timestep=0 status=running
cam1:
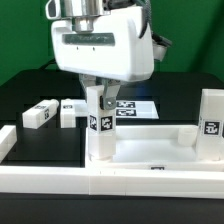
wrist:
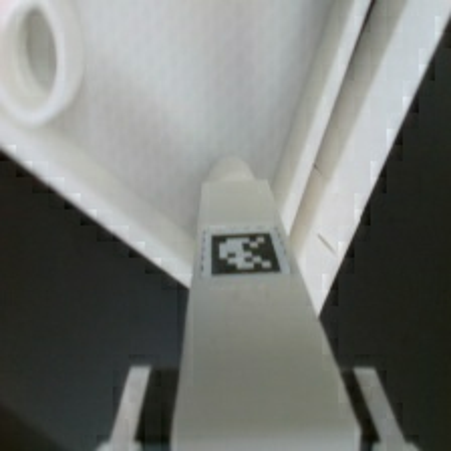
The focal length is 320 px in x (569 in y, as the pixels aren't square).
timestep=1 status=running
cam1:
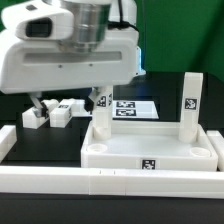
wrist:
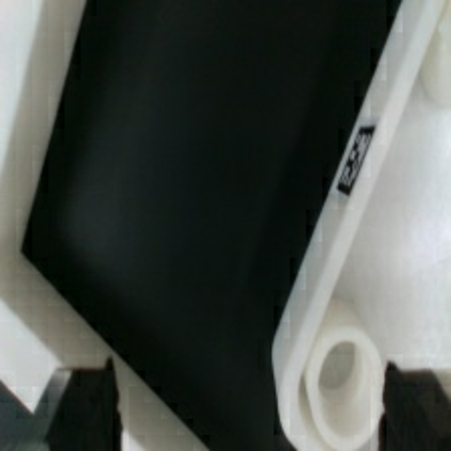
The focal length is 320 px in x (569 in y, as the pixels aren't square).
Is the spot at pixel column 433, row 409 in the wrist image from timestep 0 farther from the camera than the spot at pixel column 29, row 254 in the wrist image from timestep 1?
Yep
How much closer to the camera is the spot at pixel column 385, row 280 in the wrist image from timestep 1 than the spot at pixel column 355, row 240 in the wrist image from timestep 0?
0.033 meters
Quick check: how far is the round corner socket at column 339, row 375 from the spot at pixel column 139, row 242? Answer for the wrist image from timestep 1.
0.115 meters
